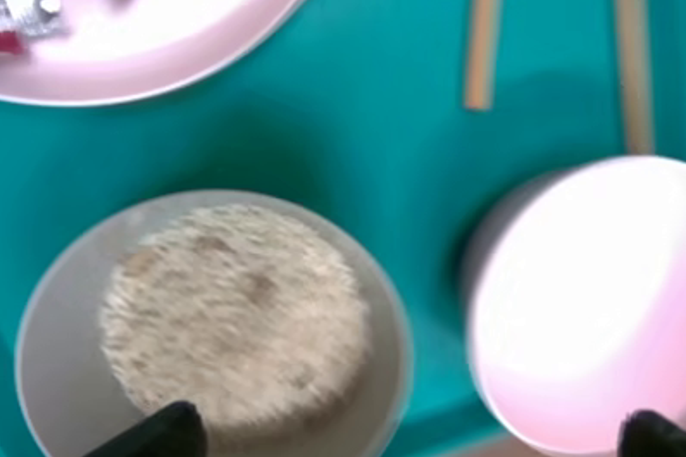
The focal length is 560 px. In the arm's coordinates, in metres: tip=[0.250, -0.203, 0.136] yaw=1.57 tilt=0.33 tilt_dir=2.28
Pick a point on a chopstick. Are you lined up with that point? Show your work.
Chopstick: pixel (480, 95)
Spot straight below the gripper: (330, 244)
Offset right in the image ≈ 0.060 m
Offset up in the image ≈ 0.055 m
Image right, in the arm's axes = (cos(yaw), sin(yaw)) = (cos(1.57), sin(1.57)) = (0.001, 1.000)
Image up, in the arm's axes = (-sin(yaw), cos(yaw)) = (-1.000, 0.001)
Move = offset right × image right + offset up × image up = 0.060 × (0.001, 1.000) + 0.055 × (-1.000, 0.001) = (-0.055, 0.060) m
New position = tip + move = (0.250, -0.203) + (-0.055, 0.060) = (0.195, -0.143) m
Length of the move = √((-0.055)² + 0.060²) = 0.081 m
Lined up (within 0.02 m)? 0.081 ≥ 0.02, so no
